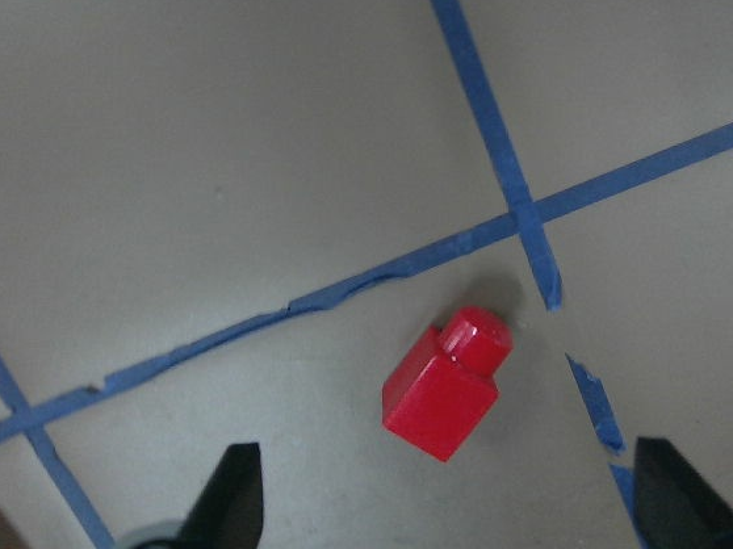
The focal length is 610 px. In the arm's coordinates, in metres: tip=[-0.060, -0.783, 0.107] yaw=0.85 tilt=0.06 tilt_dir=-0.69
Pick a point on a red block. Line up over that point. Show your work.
Red block: at (439, 392)
Going straight down, the gripper lands at: (429, 346)
Offset right in the picture ≈ 0.003 m
Offset up in the picture ≈ -0.016 m
Picture right, in the arm's axes = (cos(yaw), sin(yaw)) = (cos(0.85), sin(0.85)) = (0.660, 0.751)
Picture up, in the arm's axes = (-sin(yaw), cos(yaw)) = (-0.751, 0.660)
Move = offset right * picture right + offset up * picture up = 0.003 * (0.660, 0.751) + (-0.016) * (-0.751, 0.660) = (0.014, -0.008) m
New position = tip + move = (-0.060, -0.783) + (0.014, -0.008) = (-0.046, -0.791) m
Distance to move = sqrt(0.014^2 + (-0.008)^2) = 0.016 m
Lined up already (within 0.02 m)? 0.016 < 0.02, so yes
